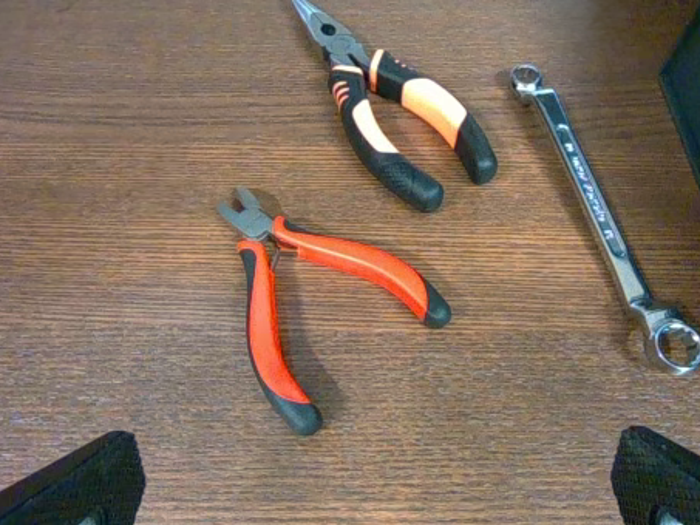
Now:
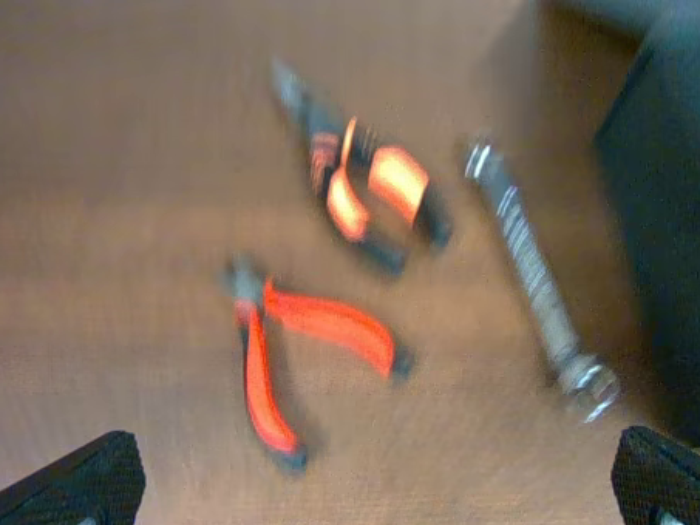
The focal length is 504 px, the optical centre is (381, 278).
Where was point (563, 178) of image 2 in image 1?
[625, 112]
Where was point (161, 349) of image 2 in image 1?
[153, 296]
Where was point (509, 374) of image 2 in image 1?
[567, 330]
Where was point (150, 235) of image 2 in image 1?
[147, 171]
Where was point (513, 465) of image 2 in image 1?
[576, 439]
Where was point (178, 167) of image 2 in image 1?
[182, 100]
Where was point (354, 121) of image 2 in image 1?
[381, 51]
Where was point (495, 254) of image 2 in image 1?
[547, 194]
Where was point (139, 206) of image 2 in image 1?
[136, 140]
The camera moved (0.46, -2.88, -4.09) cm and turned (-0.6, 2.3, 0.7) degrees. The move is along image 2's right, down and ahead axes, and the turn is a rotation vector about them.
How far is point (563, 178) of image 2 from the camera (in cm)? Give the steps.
Same point in image 1: (625, 112)
Lens distortion: small
Corrected for the turn = (625, 112) rotated by (0.6, -2.3, -0.7) degrees = (599, 106)
Shift in y = 106 - 178 = -72 px
Pixels from centre = 106 - 278 = -172 px
Depth = (focal length × move down - pixels from centre × move ahead) / shift = (504 × (-2.88) - (-172) × (-4.09)) / (-72) = (-1451.52 - 703.48) / (-72) = -2155 / (-72) = 29.9 cm
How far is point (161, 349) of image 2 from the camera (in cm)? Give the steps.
Same point in image 1: (153, 296)
Lens distortion: small
Corrected for the turn = (153, 296) rotated by (0.6, -2.3, -0.7) degrees = (128, 294)
Shift in y = 294 - 349 = -55 px
Pixels from centre = 294 - 278 = 16 px
Depth = (focal length × move down - pixels from centre × move ahead) / shift = (504 × (-2.88) - 16 × (-4.09)) / (-55) = (-1451.52 - (-65.44)) / (-55) = -1386.08 / (-55) = 25.2 cm
